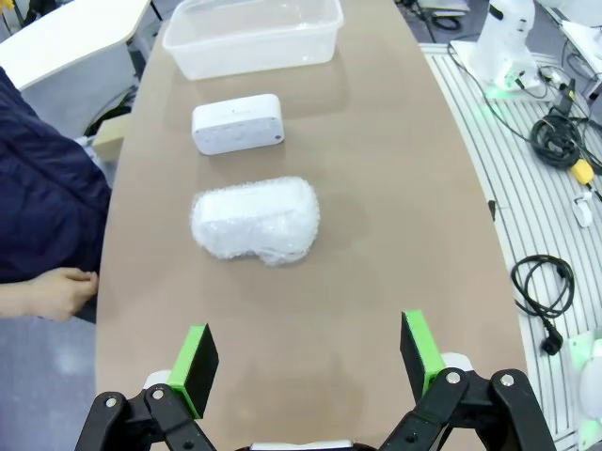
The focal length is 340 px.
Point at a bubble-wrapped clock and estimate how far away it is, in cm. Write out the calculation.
Pixel: (255, 219)
Opposite edges: (192, 234), (320, 215)
Size in pixels = √((320 − 192)² + (234 − 215)²) = 129 px
Physical size ≈ 15.5 cm
Depth = focal length × physical size / size in pixels = 340 × 15.5 / 129 = 40.9 cm
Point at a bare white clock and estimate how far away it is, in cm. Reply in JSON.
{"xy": [238, 123], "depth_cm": 46.9}
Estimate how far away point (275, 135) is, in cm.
50.9
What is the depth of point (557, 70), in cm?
77.4
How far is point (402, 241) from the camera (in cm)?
45.4
